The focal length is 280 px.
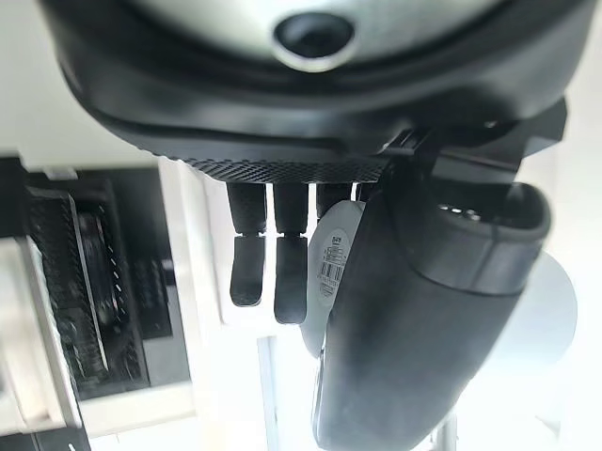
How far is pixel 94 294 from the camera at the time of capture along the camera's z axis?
66.0cm

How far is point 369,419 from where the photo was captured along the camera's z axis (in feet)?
0.269

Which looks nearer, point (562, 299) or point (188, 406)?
point (562, 299)

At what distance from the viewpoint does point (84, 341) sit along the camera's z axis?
0.665m

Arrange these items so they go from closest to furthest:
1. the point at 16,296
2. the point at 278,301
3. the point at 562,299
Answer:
the point at 562,299 < the point at 278,301 < the point at 16,296

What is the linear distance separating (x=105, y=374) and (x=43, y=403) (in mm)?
325

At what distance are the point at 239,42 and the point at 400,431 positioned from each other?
10.0cm

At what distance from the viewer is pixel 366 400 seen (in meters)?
0.079

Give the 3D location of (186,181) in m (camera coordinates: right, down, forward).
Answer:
(-0.301, -0.129, 0.663)

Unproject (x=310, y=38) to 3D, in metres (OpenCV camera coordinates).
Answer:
(-0.001, -0.029, 0.041)

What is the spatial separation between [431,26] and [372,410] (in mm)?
88

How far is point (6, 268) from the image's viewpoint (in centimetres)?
36.2

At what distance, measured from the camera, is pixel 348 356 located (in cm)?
7.7

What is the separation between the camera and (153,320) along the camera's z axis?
692 millimetres

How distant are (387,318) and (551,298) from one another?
0.054 m

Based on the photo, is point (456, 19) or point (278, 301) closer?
point (456, 19)

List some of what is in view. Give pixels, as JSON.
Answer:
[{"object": "label", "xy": [336, 255]}]

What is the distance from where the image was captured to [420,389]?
74 millimetres
